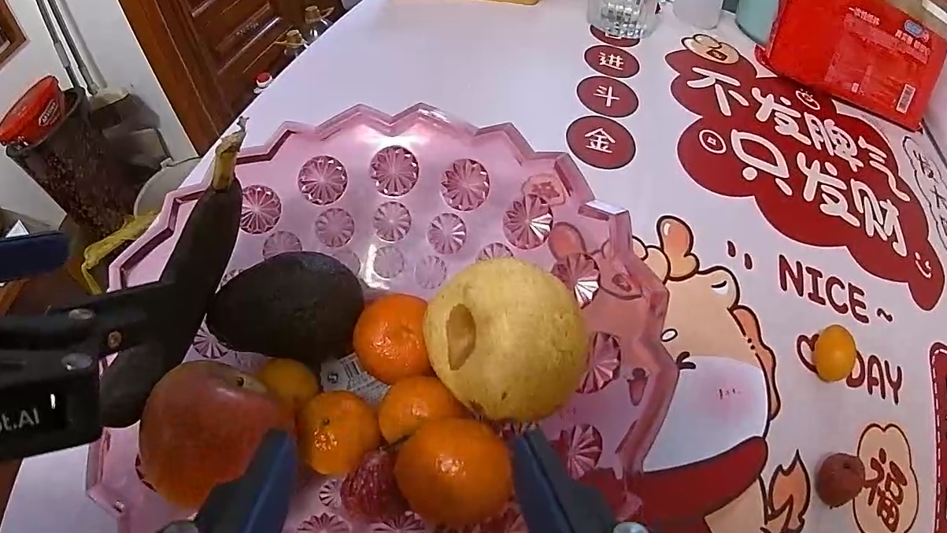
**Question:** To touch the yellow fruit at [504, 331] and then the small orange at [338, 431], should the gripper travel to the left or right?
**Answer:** Left.

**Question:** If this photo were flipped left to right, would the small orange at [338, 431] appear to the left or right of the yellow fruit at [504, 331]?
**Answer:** Right.

